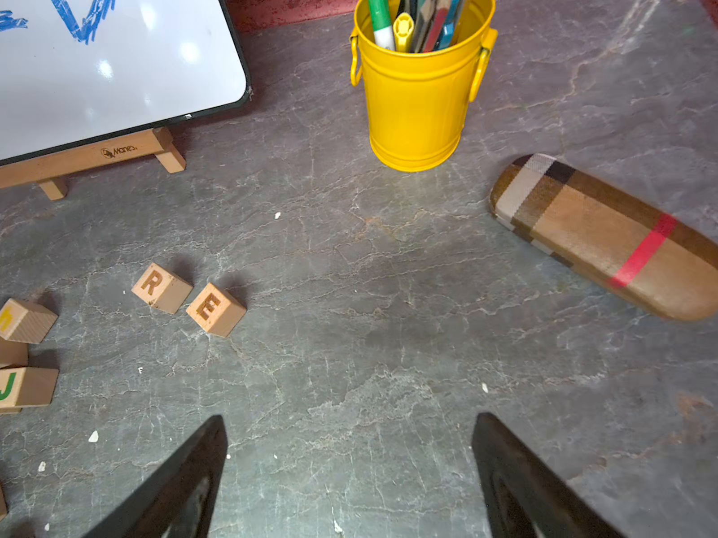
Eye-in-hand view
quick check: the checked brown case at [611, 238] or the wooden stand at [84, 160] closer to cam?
The checked brown case.
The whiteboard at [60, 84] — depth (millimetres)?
~268 mm.
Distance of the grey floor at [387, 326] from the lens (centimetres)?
~25.6 cm.
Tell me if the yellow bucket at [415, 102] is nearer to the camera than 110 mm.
No.
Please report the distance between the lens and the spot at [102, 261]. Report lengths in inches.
~12.3 in.
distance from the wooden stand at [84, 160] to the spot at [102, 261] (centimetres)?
~9.7 cm.
